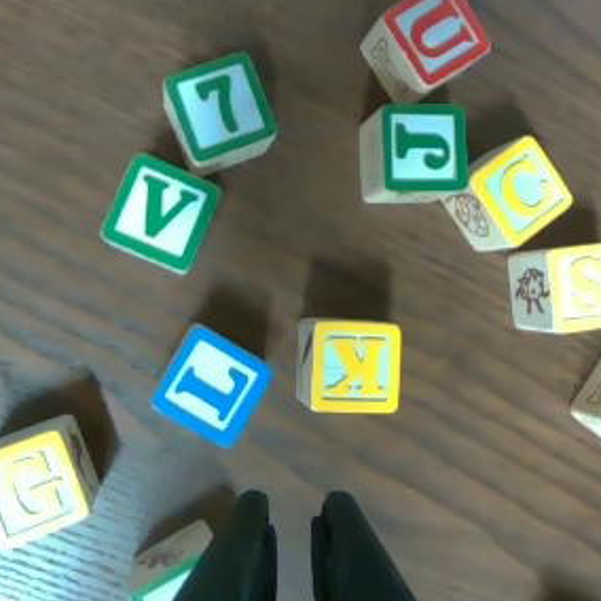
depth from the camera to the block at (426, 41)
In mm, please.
About 234 mm.

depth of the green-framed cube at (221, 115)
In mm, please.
About 223 mm.

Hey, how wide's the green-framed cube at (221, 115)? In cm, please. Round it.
3 cm

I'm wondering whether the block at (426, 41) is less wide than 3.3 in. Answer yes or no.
Yes

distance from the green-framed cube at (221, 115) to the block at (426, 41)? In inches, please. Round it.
Straight line: 3 in.

